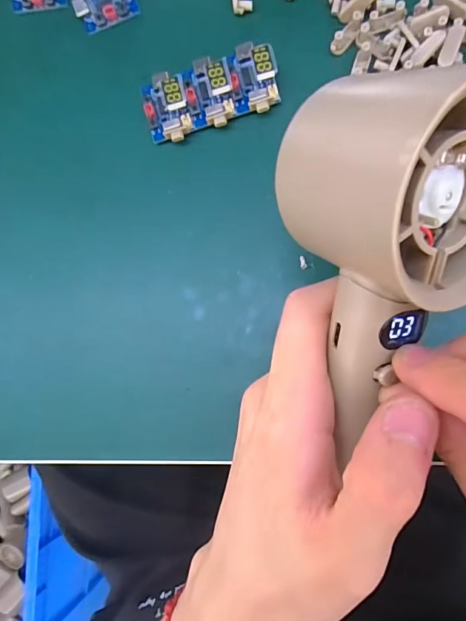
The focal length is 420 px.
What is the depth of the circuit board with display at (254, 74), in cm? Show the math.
Opposite edges: (249, 43), (268, 110)
Real size ≈ 3.3 cm
Size in the image = √((268 − 249)² + (110 − 43)²) = 70 px
Distance = focal length × real size / size in the image = 420 × 3.3 / 70 = 19.8 cm
